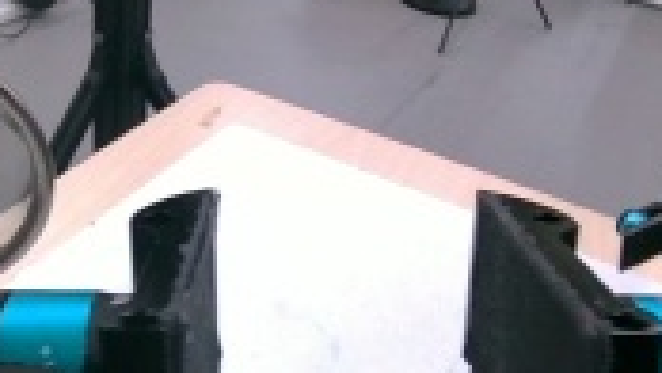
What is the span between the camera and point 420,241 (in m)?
0.628

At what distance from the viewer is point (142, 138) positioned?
710mm

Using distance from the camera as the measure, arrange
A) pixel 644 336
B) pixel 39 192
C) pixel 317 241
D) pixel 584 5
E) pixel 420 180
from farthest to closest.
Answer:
pixel 584 5 → pixel 420 180 → pixel 317 241 → pixel 39 192 → pixel 644 336

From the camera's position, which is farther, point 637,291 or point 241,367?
point 637,291

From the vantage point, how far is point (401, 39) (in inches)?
106.47

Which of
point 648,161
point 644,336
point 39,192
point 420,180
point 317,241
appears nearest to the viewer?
point 644,336

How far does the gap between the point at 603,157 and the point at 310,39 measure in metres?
0.930

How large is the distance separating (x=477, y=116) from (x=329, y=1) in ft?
2.782

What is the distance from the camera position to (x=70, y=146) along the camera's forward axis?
1524 millimetres

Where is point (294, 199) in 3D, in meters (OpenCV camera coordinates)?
(-0.029, 0.011, 0.646)

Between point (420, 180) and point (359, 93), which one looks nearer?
point (420, 180)

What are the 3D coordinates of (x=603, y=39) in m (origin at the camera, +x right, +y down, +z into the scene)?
(0.944, -0.509, 2.988)

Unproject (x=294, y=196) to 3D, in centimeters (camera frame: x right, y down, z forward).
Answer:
(-3.0, 0.8, 65.3)

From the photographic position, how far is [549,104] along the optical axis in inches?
96.06

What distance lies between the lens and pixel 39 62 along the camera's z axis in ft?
7.089

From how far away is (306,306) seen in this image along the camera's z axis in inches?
21.38

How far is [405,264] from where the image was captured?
0.600 m

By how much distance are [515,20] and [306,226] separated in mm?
2552

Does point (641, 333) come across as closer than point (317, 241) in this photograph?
Yes

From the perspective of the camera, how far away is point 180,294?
0.080 m

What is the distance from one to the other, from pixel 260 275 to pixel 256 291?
16 mm

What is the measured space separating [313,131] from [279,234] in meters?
0.187

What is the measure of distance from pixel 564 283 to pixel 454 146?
6.821ft
